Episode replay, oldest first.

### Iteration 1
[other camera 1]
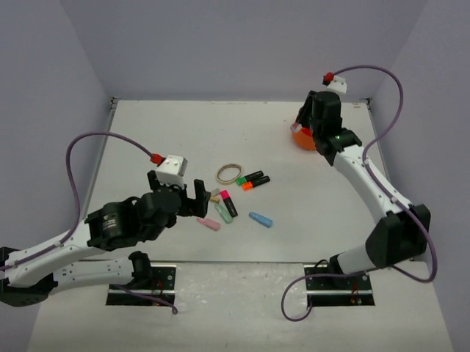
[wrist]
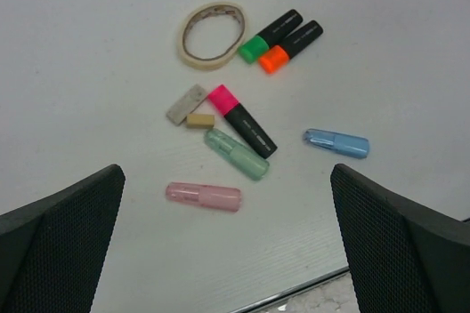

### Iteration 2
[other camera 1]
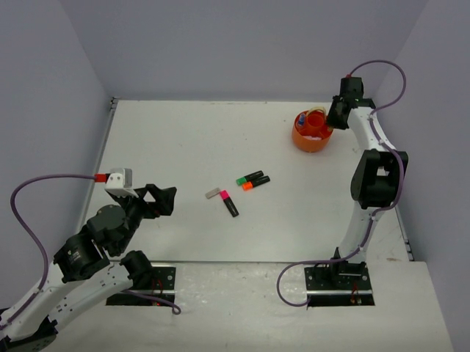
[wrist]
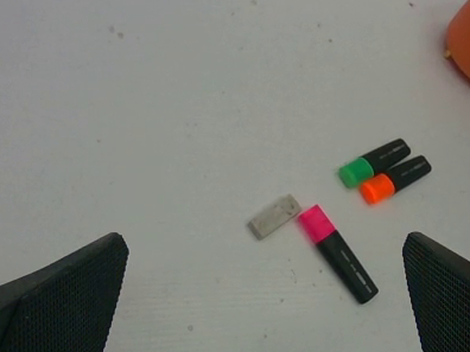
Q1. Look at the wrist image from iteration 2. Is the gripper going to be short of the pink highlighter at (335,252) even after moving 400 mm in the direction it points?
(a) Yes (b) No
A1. b

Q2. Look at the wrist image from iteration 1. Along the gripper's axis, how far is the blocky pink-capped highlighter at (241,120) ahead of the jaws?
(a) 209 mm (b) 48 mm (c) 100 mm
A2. a

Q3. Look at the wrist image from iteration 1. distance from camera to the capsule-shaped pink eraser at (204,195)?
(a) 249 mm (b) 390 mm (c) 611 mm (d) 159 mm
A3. b

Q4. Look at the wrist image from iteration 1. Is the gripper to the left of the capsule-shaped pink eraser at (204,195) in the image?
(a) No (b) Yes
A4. a

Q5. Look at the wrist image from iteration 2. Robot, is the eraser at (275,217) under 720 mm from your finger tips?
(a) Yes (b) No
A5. a

